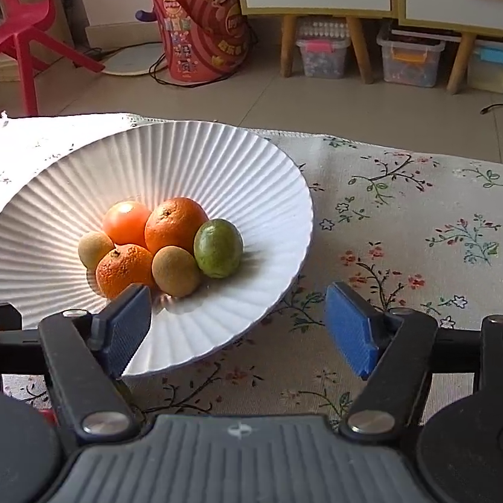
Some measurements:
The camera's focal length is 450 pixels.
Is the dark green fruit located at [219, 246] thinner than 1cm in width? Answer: no
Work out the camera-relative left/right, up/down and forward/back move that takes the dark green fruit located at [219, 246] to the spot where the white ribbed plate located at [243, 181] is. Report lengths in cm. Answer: right by 1.3cm, up by 3.5cm and forward by 6.2cm
